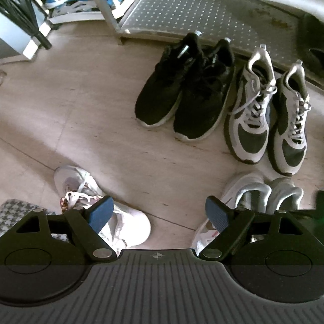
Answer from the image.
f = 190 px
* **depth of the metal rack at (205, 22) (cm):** 37
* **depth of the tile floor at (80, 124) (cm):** 42
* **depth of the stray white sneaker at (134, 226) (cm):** 32
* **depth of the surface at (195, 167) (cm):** 38
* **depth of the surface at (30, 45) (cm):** 46
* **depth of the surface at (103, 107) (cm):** 41
